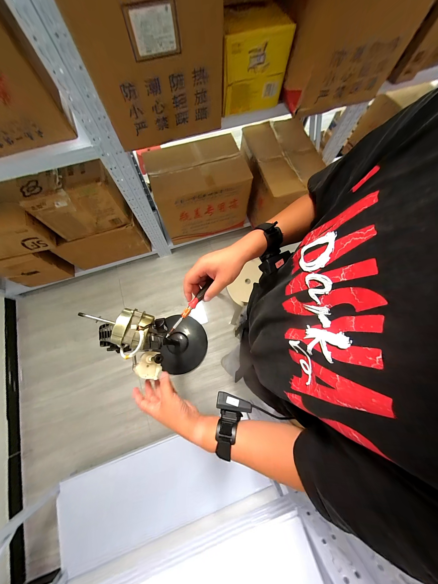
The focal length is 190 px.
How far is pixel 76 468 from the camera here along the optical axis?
1151mm

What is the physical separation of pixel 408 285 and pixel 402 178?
0.112 m

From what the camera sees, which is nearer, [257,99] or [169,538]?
[257,99]

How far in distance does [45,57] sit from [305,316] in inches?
36.29

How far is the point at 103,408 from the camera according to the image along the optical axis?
50.17 inches

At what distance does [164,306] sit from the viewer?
1477 mm

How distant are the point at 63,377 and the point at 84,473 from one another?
2.001ft

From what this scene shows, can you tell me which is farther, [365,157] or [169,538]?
[169,538]

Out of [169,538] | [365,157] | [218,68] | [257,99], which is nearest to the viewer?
[365,157]

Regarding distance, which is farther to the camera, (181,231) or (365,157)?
(181,231)

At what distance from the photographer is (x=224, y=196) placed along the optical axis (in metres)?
1.178

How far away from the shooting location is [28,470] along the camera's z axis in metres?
1.168

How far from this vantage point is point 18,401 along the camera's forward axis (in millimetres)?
1333

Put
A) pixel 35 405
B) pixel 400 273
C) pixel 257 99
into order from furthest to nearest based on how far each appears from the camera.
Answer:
pixel 35 405, pixel 257 99, pixel 400 273

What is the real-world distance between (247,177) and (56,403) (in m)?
1.957

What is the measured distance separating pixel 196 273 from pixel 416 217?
279 mm

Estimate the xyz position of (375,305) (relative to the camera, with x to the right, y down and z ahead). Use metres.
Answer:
(0.158, 0.013, 0.191)

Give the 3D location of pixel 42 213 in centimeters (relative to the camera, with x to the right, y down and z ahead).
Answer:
(-85.9, -38.2, 92.2)

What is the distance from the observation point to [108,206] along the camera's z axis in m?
0.994

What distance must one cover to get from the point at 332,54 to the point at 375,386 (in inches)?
41.68

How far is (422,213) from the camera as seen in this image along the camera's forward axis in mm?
168

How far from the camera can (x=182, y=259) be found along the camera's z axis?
160.4cm

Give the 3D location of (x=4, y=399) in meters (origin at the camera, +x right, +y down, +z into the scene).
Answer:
(-1.448, 0.722, 1.278)
